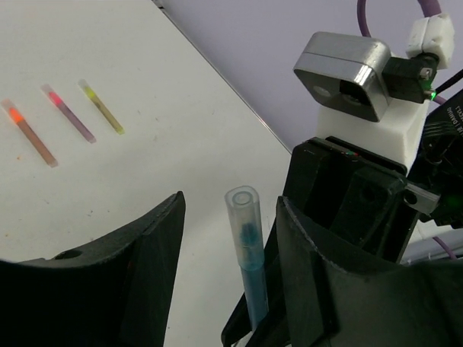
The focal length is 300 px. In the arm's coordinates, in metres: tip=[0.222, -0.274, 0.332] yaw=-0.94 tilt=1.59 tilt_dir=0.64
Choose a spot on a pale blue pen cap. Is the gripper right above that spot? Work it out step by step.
Pale blue pen cap: at (242, 206)
Going straight down, the gripper lands at: (92, 326)
Gap right in the picture ≈ -0.012 m, after correcting for the viewing angle (in raw pixels, the point is right of the landing spot)
Gap up in the picture ≈ -0.023 m, after correcting for the viewing angle (in raw pixels, the point is above the landing spot)
Picture right, in the arm's axes = (cos(yaw), sin(yaw)) = (cos(-0.94), sin(-0.94)) = (0.590, -0.808)
Picture up, in the arm's axes = (-sin(yaw), cos(yaw)) = (0.808, 0.590)
Move = gap right × picture right + gap up × picture up = -0.012 × (0.590, -0.808) + (-0.023) × (0.808, 0.590) = (-0.026, -0.004) m
Goal = tip + move = (0.222, -0.274) + (-0.026, -0.004) = (0.196, -0.278) m
Length of the move = √((-0.026)² + (-0.004)²) = 0.026 m
Lined up (within 0.02 m)? 0.026 ≥ 0.02, so no
